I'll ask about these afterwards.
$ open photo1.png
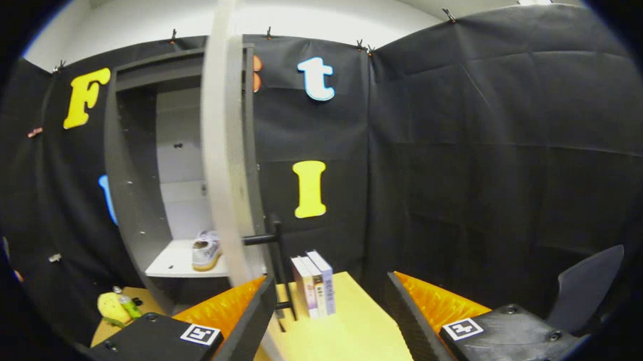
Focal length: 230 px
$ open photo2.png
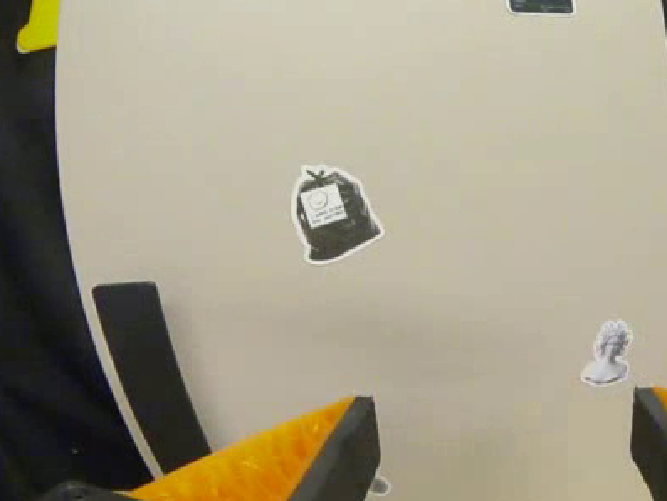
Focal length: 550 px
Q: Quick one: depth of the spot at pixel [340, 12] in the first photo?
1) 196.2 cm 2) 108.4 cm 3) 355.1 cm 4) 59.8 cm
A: 2)
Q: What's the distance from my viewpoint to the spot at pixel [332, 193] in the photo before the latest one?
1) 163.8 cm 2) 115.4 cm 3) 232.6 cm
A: 2)
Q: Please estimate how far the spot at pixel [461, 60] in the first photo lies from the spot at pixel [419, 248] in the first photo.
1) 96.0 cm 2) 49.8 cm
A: 1)
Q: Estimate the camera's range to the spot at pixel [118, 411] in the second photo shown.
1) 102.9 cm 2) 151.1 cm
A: 1)
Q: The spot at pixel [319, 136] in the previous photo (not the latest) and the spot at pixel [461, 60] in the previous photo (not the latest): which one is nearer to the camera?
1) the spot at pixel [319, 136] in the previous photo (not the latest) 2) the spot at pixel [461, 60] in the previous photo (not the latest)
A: 2)
